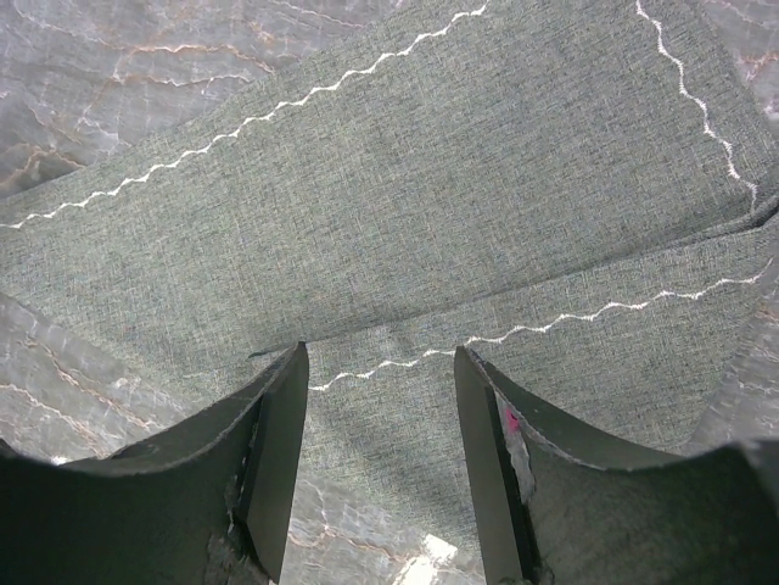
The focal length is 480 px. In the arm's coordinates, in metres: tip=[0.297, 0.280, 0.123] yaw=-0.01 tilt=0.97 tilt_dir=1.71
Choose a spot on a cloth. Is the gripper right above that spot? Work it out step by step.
Cloth: pixel (480, 173)
Spot straight below the gripper: (426, 349)
Offset right in the picture: about 0.030 m
Offset up in the picture: about 0.092 m
Picture right, in the arm's axes = (cos(yaw), sin(yaw)) = (cos(-0.01), sin(-0.01)) = (1.000, -0.010)
Picture up, in the arm's axes = (-sin(yaw), cos(yaw)) = (0.010, 1.000)
Move = offset right * picture right + offset up * picture up = 0.030 * (1.000, -0.010) + 0.092 * (0.010, 1.000) = (0.031, 0.092) m
New position = tip + move = (0.297, 0.280) + (0.031, 0.092) = (0.328, 0.372) m
Distance to move = sqrt(0.031^2 + 0.092^2) = 0.097 m
Lined up (within 0.02 m)? 0.097 >= 0.02, so no
